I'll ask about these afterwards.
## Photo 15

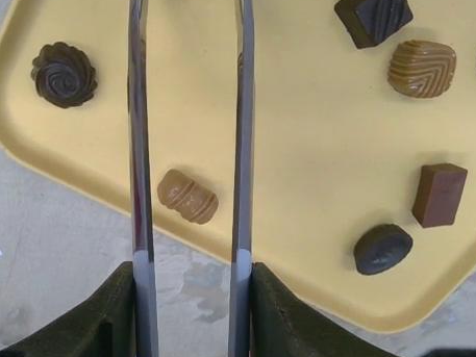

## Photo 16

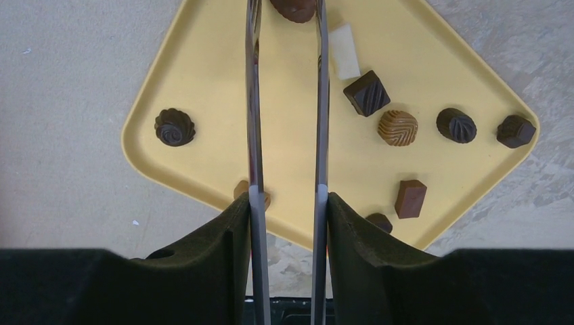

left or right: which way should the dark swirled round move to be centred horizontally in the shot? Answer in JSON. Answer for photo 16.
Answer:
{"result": "left"}
